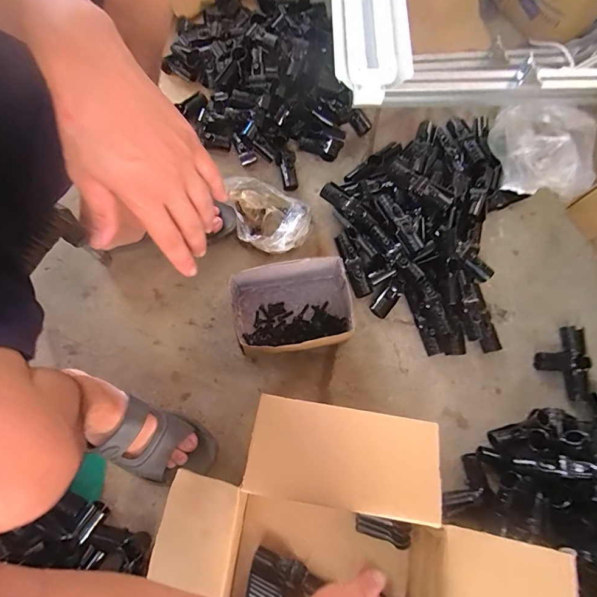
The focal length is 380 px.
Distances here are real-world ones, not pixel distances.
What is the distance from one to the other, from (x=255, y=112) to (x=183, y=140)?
1.784 ft

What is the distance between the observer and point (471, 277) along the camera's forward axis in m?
0.708

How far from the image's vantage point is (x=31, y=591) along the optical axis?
0.251 metres

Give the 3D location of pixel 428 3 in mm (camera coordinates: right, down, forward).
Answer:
(350, -795, 1046)

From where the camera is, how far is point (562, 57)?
0.857m

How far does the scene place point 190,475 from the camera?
1.821 ft

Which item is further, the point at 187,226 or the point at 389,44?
the point at 389,44

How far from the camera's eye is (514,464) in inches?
24.24

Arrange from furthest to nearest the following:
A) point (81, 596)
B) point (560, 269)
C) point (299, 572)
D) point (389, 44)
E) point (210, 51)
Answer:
point (210, 51)
point (560, 269)
point (389, 44)
point (299, 572)
point (81, 596)

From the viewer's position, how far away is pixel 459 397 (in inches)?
26.82

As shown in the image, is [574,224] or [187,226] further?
[574,224]

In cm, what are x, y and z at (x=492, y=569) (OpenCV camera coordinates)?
(24.4, 34.2, 47.5)

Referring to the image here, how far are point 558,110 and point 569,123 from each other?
0.119 feet

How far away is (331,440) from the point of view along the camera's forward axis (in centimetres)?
54.5

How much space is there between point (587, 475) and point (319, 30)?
97.0cm

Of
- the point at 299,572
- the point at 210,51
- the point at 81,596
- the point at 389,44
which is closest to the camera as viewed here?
the point at 81,596

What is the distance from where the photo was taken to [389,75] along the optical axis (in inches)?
25.38

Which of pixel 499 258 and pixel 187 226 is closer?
pixel 187 226

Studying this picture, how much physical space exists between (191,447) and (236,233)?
0.403 metres

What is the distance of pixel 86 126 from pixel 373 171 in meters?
0.603

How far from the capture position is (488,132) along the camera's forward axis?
0.808 m

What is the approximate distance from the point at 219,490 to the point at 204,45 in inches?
35.17

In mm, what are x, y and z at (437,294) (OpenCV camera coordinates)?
(247, -7, 682)
